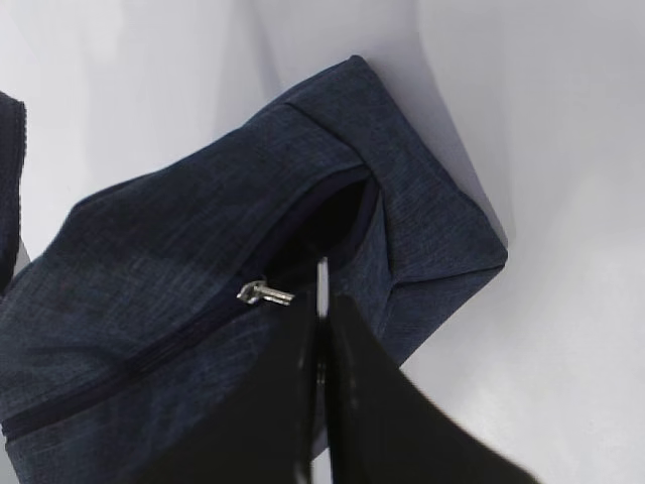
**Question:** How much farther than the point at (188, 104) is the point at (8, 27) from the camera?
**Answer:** 17.5 cm

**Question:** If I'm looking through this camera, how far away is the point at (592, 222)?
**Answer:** 21.6 cm

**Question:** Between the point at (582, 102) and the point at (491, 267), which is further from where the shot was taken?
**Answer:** the point at (491, 267)

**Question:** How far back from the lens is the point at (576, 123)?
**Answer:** 20.7 cm

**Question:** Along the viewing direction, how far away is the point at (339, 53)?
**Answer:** 27.2 cm

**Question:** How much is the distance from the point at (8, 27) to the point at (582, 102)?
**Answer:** 59.6 cm

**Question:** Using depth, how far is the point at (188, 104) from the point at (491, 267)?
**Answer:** 25.3 cm

